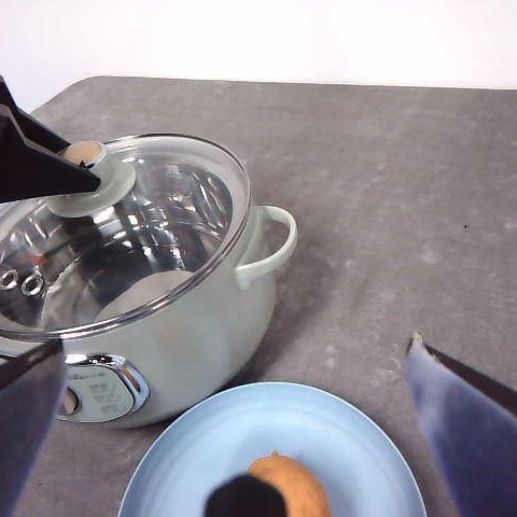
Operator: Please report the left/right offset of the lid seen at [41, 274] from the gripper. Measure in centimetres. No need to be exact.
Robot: left by 18
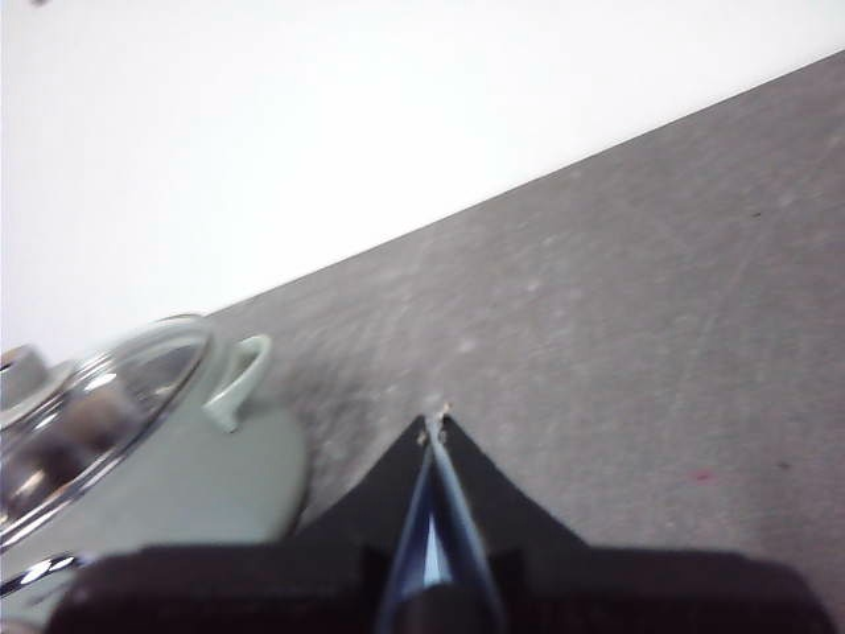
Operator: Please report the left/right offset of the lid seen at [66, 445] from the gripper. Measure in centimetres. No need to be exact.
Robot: left by 29
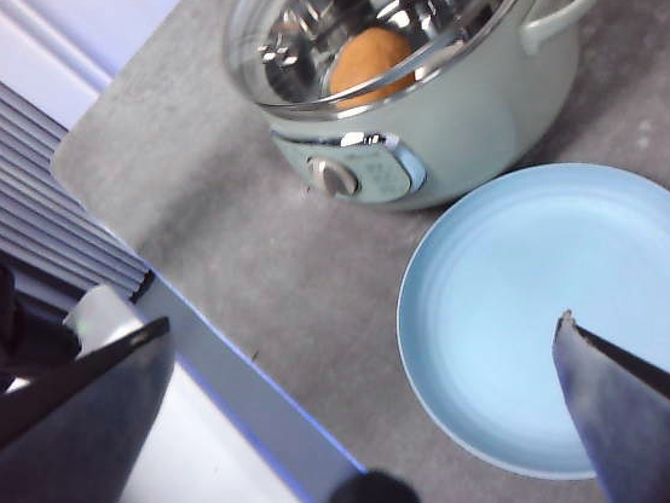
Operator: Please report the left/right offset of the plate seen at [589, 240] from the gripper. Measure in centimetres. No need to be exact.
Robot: right by 15
